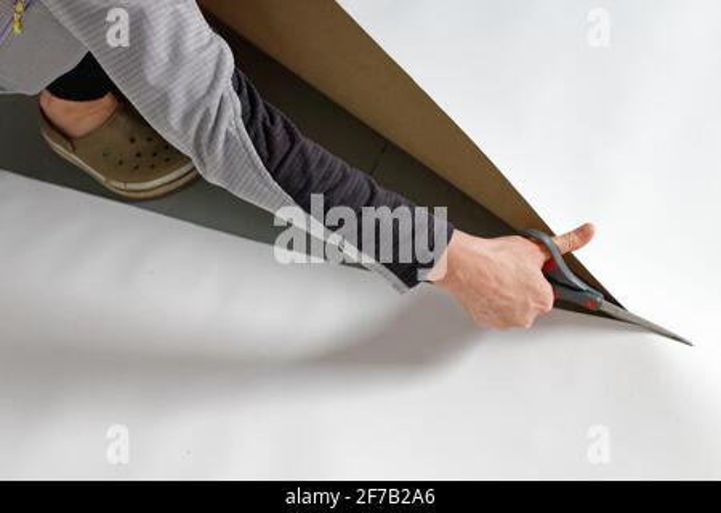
Would the beige clog shoe located at [124, 156] make it through a 200mm-wide passage? True or false? true
Let me know the length of the scissors located at [584, 290]. A rough figure will do. 204mm
Length of the straight line joining the scissors located at [584, 290] and the beige clog shoe located at [124, 156]? A rough figure will do. 552mm
I want to know how far the scissors located at [584, 290] is from the camera. A rough figure will do. 1184mm
Along the viewing direction, how far away is the metal scissor blade located at [640, 321]? A rough figure will do. 1193mm
